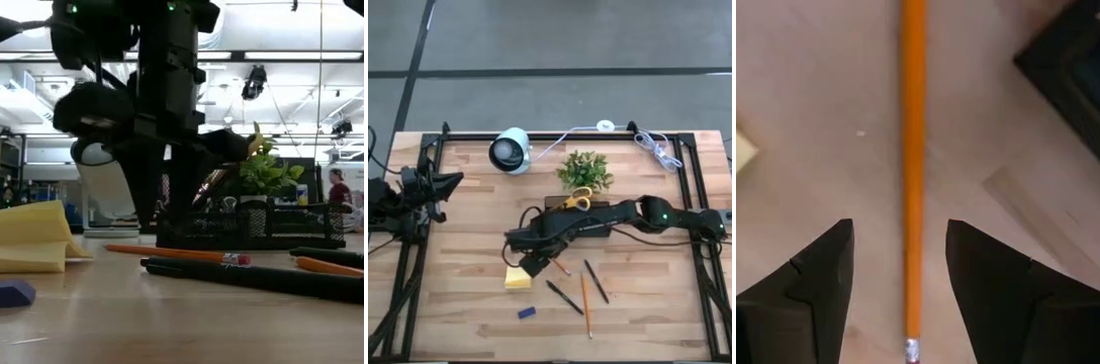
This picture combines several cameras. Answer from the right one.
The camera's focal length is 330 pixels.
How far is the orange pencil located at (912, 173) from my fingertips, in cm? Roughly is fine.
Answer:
3
